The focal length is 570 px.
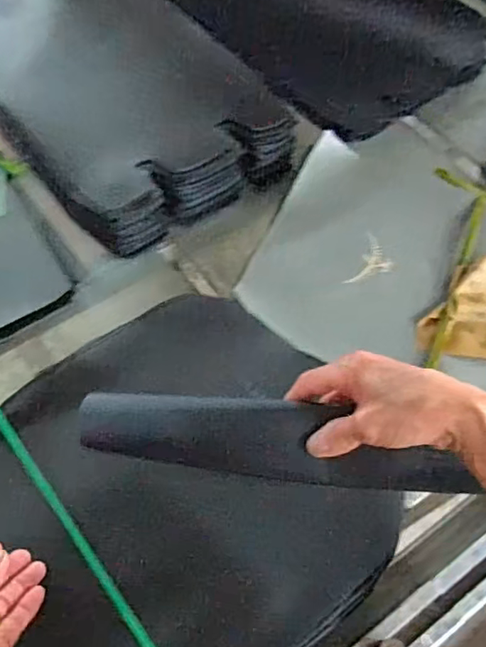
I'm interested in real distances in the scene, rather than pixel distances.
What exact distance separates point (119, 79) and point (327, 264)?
0.37 metres

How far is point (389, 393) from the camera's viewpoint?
38.1cm

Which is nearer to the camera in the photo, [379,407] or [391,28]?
[379,407]

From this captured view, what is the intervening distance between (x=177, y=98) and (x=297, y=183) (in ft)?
0.63

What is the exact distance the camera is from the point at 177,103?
76.7 cm

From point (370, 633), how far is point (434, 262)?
42.8 cm

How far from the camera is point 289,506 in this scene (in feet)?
1.57

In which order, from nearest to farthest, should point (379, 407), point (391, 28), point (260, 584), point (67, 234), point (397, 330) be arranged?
point (379, 407), point (260, 584), point (397, 330), point (67, 234), point (391, 28)

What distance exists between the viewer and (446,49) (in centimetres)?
93.7

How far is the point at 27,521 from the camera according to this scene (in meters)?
0.47

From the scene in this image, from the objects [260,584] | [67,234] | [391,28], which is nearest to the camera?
[260,584]

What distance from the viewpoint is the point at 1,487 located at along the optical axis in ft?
1.56

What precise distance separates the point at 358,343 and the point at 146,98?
1.355ft

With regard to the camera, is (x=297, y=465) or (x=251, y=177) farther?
(x=251, y=177)

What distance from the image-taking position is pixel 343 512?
47.2 cm

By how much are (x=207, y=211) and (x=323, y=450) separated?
1.507 ft

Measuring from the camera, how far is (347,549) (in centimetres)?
46.1

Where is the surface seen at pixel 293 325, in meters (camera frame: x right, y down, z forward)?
(0.058, 0.006, 0.678)

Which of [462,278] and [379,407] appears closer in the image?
[379,407]

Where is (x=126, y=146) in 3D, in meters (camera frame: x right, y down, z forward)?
(-0.146, -0.214, 0.724)

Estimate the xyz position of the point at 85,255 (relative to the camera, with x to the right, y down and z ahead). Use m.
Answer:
(-0.201, -0.083, 0.720)

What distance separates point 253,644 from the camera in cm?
42.7

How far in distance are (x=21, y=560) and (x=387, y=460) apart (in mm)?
311
